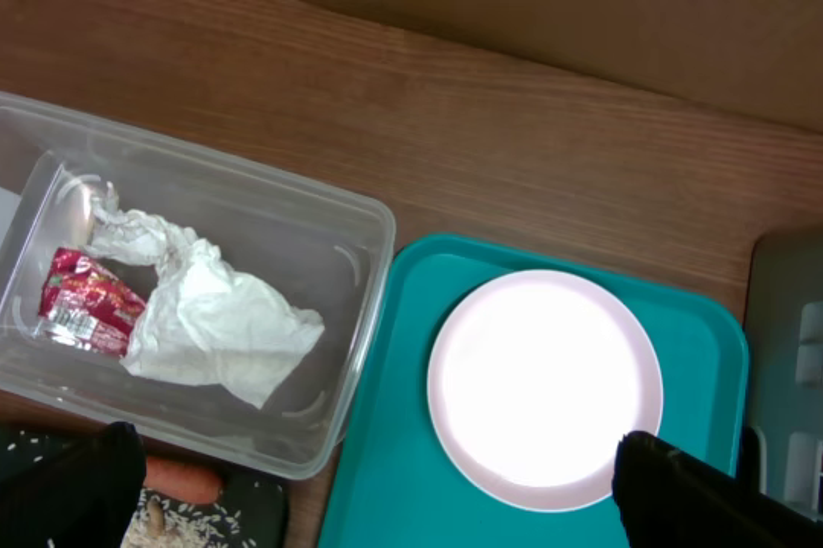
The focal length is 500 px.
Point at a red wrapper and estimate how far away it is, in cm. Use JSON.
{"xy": [90, 311], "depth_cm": 38.0}
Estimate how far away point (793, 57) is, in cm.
37.5
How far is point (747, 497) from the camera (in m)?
0.067
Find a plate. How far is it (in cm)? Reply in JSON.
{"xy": [543, 373], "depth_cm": 40.7}
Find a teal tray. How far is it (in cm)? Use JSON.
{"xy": [404, 503], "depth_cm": 39.3}
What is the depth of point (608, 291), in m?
0.422
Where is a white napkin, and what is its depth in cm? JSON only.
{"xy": [221, 334], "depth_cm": 37.6}
